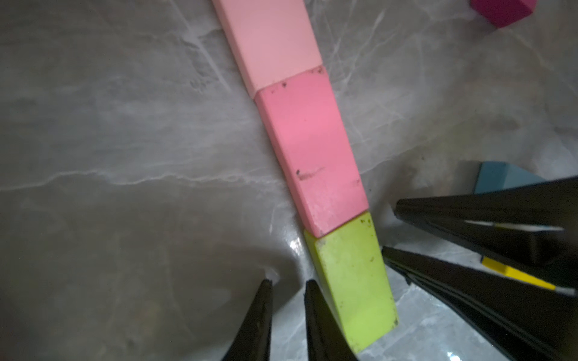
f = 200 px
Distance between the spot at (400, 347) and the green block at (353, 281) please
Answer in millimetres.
76

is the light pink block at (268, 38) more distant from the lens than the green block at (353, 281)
no

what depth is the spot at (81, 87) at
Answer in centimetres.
7.1

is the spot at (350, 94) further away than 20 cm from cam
no

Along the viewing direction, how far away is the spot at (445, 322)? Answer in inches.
5.4

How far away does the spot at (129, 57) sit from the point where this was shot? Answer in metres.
0.074

